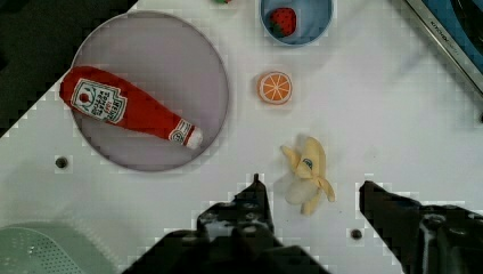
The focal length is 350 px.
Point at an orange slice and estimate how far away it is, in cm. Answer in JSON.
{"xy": [275, 87], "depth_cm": 55.9}
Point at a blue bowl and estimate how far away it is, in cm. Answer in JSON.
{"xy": [296, 19], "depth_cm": 56.3}
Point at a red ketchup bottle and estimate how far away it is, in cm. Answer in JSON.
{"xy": [128, 112], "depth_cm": 50.5}
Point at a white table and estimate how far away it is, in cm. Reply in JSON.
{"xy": [399, 115], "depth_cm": 56.2}
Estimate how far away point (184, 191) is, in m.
0.559
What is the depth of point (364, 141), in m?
0.560
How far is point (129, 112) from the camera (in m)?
0.506
